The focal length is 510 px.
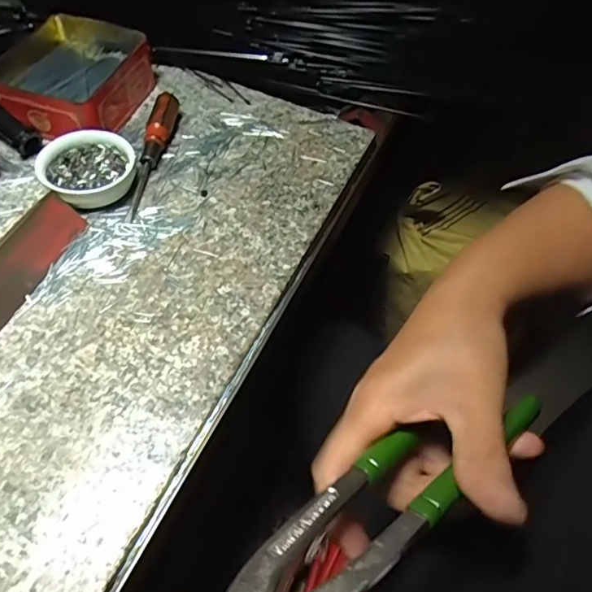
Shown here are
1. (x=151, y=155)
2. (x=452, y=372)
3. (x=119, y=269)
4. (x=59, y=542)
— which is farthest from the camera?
(x=151, y=155)

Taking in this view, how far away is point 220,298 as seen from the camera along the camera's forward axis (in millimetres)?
364

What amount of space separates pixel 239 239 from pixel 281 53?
0.244 m

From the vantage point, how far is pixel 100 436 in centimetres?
30.1

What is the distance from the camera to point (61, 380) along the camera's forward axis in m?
0.319

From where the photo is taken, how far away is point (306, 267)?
1.312ft

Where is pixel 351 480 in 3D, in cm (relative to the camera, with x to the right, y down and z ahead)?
(2.3, 7.6, 21.1)

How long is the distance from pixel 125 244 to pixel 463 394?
0.273 meters

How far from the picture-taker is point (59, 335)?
33.8cm

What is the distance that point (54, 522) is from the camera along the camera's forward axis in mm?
272

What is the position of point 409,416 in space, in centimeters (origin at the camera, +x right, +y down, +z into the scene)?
(5.1, 5.4, 22.7)

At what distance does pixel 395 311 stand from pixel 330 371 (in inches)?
12.12

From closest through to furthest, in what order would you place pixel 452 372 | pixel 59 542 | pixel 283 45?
1. pixel 452 372
2. pixel 59 542
3. pixel 283 45

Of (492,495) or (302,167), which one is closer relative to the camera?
(492,495)

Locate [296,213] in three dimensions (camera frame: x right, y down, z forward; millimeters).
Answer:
(0, -68, 419)

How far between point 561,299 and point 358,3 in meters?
0.380

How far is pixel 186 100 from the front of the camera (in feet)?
1.643

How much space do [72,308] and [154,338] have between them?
0.208 feet

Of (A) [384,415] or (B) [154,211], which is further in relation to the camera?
(B) [154,211]

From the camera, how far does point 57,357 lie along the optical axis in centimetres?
32.8

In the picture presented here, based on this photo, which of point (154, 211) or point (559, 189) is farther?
point (154, 211)

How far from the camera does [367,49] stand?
53.4cm

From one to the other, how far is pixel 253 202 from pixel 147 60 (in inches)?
7.26
